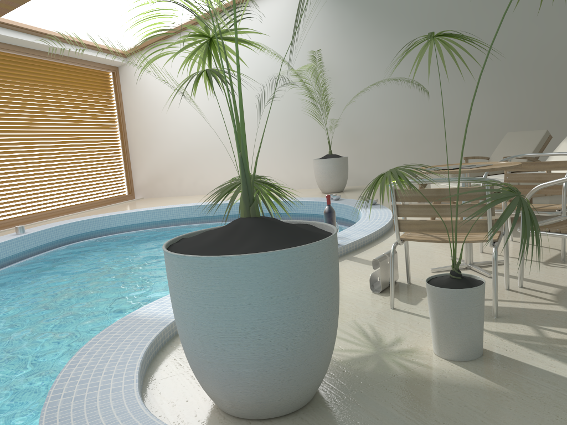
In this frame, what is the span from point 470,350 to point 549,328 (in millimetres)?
548

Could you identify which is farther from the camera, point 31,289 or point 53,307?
point 31,289

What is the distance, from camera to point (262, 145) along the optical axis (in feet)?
34.3

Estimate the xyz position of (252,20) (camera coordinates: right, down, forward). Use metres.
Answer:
(-0.63, -3.95, 10.08)

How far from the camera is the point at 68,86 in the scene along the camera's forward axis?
9.86 metres

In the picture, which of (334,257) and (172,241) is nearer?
(334,257)

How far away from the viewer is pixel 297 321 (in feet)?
5.34

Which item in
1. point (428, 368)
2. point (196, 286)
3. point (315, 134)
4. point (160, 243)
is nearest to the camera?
point (196, 286)

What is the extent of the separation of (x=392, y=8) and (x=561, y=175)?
21.9 feet

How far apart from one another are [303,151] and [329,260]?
864 centimetres

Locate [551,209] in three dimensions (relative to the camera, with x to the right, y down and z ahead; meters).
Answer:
(1.90, -0.02, 3.48)

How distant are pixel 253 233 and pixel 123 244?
19.0ft

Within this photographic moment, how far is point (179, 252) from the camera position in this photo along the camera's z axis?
5.84 ft

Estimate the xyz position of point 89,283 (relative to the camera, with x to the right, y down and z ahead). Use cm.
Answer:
(-198, 72, 502)

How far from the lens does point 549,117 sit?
8.89m

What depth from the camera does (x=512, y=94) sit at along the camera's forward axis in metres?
9.00

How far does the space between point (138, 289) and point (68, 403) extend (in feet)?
9.30

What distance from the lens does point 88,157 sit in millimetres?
10305

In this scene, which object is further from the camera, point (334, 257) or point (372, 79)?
point (372, 79)

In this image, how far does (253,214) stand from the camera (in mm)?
1847

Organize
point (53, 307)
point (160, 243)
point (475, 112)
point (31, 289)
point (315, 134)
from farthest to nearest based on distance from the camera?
point (315, 134) > point (475, 112) > point (160, 243) > point (31, 289) > point (53, 307)

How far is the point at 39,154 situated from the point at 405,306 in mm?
8224

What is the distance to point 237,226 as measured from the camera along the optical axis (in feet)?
5.94
